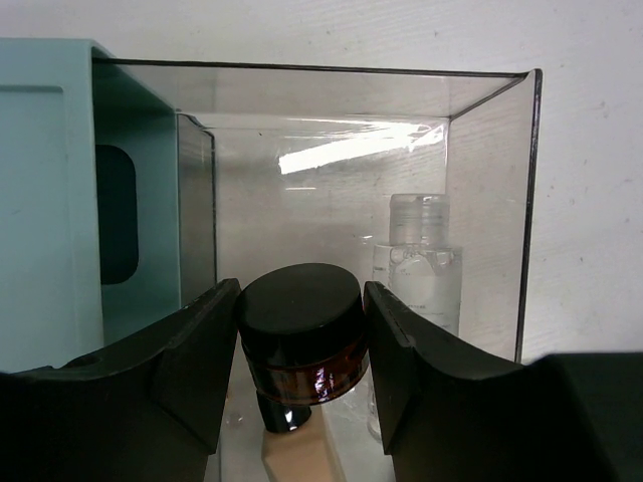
* **pixel <180, 227> camera distance:** 20.1cm
* **range to pixel <553, 266>:** 29.3cm
* **far object pixel <324, 316> vs pixel <555, 331>:** pixel <555, 331>
* **farther target (pixel <390, 432>, pixel <471, 162>):** pixel <471, 162>
* **depth at pixel <335, 223>:** 28.7cm
* **range pixel <180, 227> to pixel <324, 316>:** 11.2cm
* **distance between pixel <390, 432> and pixel <553, 266>:** 24.4cm
